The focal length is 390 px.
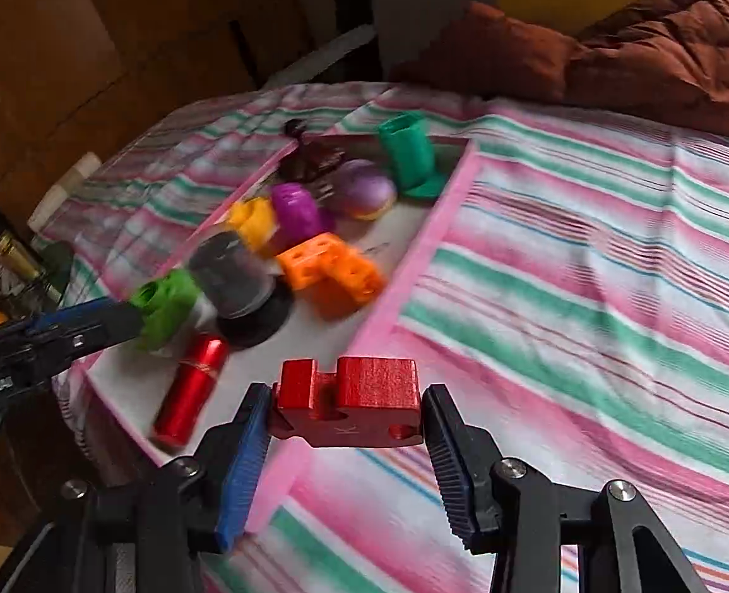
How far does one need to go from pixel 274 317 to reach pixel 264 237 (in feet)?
0.309

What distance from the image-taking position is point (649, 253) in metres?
0.207

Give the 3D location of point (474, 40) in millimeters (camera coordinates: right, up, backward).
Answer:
(122, 275, -342)

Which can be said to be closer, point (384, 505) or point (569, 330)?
point (384, 505)

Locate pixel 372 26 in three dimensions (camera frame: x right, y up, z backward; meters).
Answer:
(0.031, 0.778, -0.927)

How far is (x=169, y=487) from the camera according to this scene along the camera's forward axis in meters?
0.067

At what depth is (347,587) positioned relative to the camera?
13.5 centimetres

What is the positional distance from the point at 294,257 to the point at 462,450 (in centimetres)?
18.9

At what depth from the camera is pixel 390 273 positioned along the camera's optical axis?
248 mm

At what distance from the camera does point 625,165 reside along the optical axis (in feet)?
0.869

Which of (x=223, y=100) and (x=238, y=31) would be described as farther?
(x=238, y=31)

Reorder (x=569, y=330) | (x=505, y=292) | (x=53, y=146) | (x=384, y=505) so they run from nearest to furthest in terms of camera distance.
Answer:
(x=384, y=505) < (x=569, y=330) < (x=505, y=292) < (x=53, y=146)

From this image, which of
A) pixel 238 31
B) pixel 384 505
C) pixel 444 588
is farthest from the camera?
pixel 238 31

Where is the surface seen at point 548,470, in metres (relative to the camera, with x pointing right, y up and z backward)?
(0.084, -0.079, -0.149)

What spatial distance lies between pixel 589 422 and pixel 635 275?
0.347 feet

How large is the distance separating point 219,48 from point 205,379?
1.268 m

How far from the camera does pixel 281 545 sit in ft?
0.502

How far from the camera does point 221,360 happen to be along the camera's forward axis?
0.754 feet

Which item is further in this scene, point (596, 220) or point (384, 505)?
point (596, 220)

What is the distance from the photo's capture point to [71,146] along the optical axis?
2.483ft

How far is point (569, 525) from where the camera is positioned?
0.064m

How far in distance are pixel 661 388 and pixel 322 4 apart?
1.609 m

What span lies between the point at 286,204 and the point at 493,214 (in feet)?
0.488
